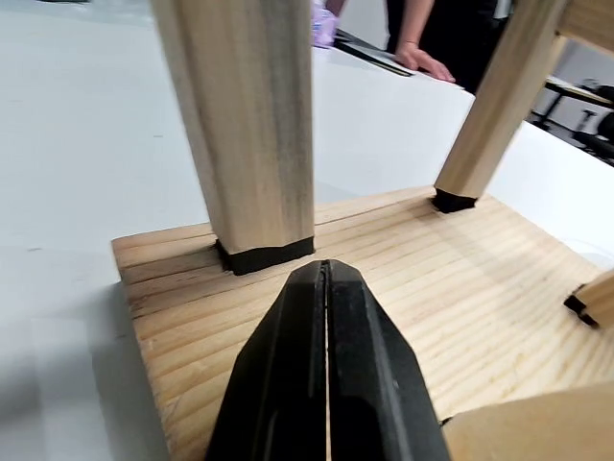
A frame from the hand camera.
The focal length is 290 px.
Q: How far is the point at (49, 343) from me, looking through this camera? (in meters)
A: 0.097 meters
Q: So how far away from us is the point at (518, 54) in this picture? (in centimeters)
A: 15.0 centimeters
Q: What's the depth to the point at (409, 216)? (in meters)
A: 0.178 meters
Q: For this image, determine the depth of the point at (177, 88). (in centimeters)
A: 8.6 centimeters
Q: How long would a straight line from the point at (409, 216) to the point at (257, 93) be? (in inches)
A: 4.7 inches
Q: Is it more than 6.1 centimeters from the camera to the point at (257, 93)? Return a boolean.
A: true
